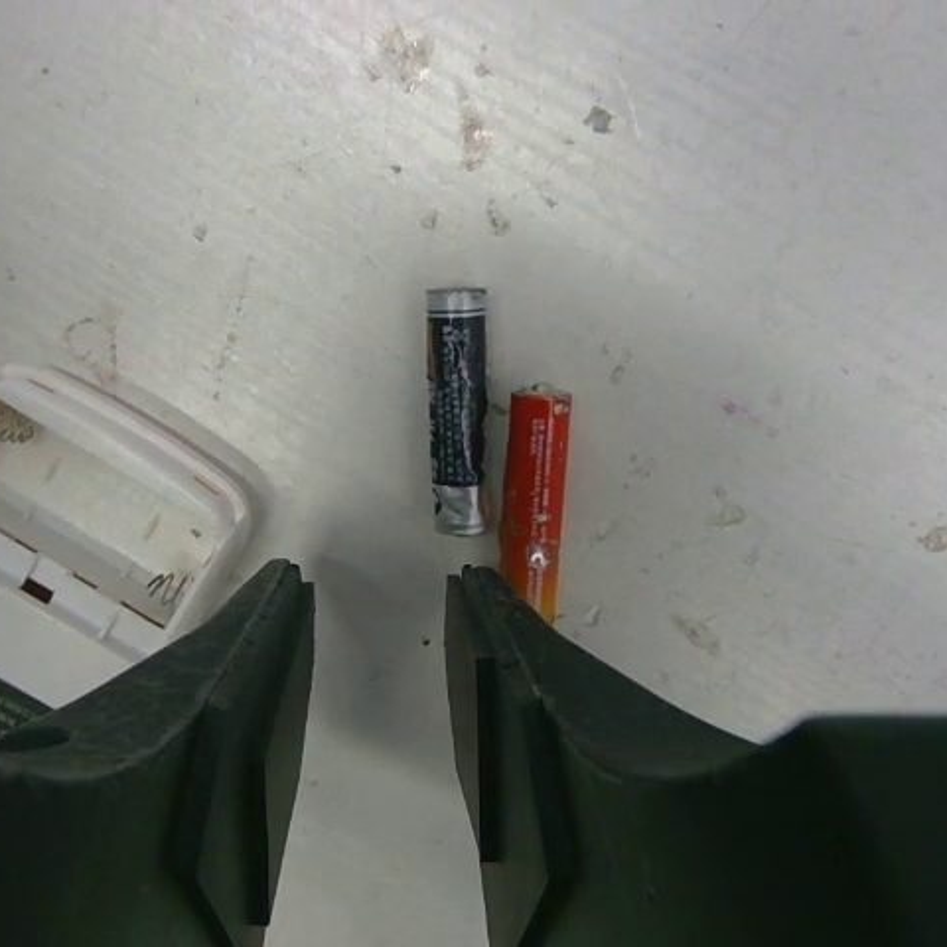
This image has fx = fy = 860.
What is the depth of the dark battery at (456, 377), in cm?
14.6
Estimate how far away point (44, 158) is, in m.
0.147
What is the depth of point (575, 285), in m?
0.145
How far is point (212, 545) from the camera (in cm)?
16.0
